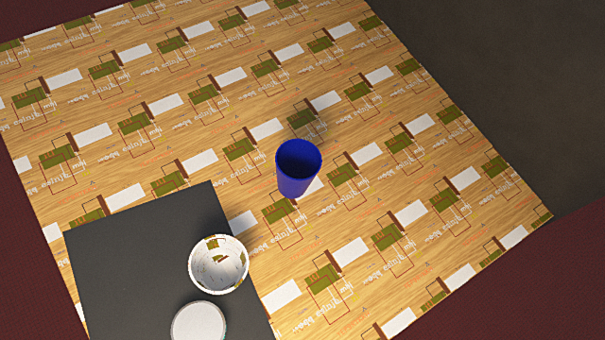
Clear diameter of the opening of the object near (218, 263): 0.088 m
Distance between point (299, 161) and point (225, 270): 0.240 m
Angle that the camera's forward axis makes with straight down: 27 degrees
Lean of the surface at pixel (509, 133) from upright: 0 degrees
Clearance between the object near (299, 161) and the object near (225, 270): 0.129 m
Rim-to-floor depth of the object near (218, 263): 0.068 m
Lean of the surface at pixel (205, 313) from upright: 90 degrees
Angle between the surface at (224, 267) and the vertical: 90 degrees
